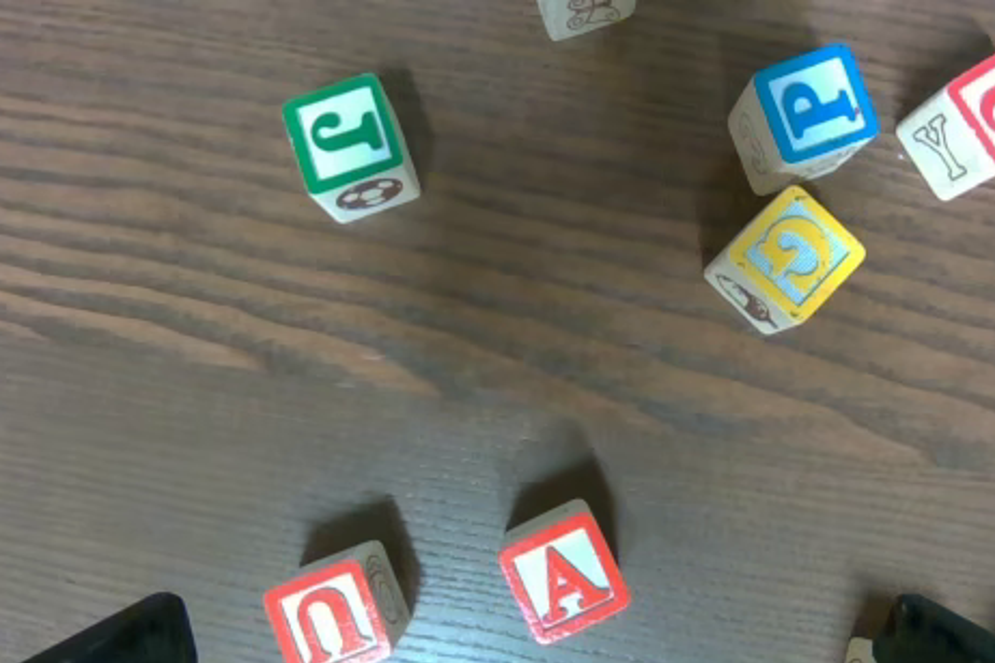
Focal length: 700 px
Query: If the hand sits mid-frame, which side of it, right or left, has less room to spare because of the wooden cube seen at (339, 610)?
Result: Left
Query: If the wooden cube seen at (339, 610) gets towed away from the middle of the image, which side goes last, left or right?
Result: Right
